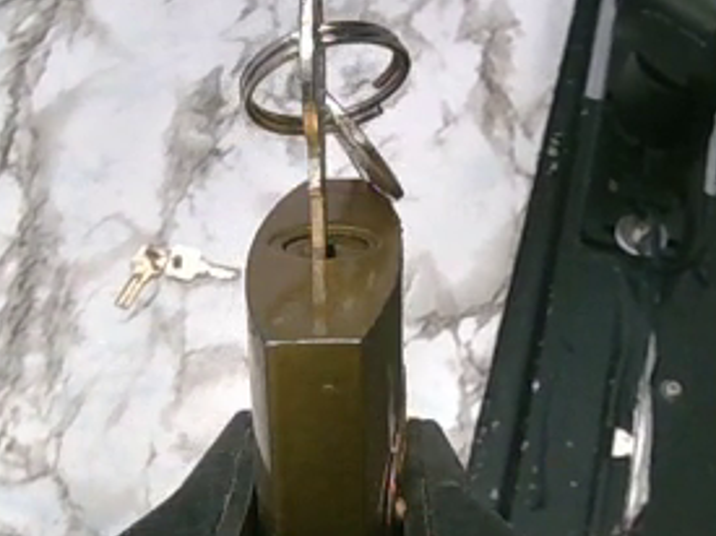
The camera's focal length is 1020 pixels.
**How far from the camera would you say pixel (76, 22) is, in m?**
0.663m.

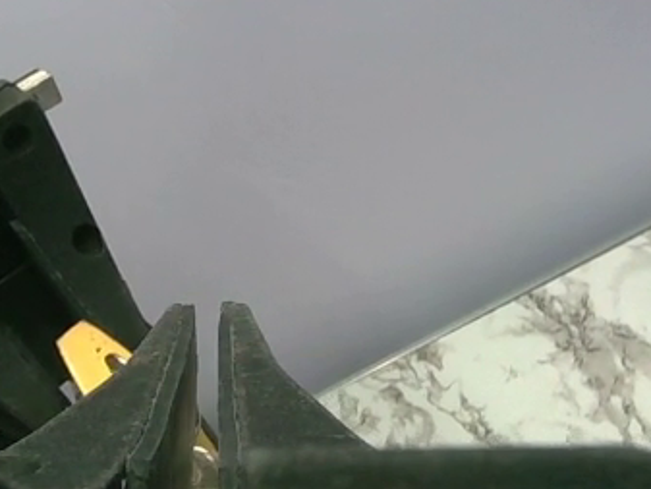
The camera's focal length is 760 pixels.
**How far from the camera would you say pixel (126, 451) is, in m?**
0.079m.

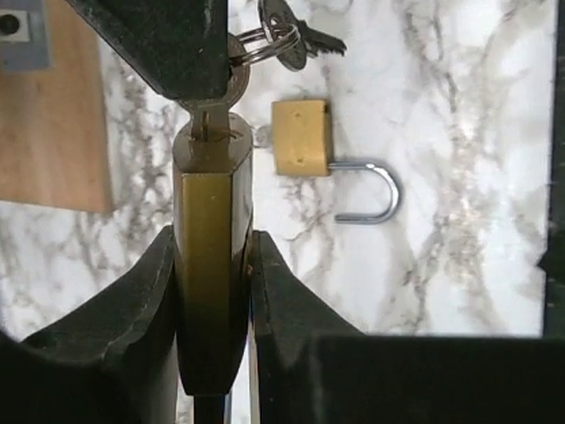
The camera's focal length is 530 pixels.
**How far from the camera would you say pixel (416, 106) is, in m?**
0.426m.

